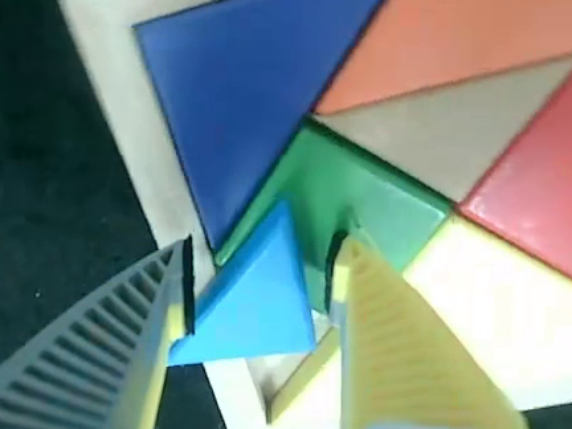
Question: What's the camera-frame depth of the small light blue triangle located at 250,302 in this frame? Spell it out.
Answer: thirteen centimetres

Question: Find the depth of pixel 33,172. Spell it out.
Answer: twelve centimetres

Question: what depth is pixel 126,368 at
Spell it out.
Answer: nine centimetres

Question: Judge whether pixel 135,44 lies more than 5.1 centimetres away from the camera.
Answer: yes

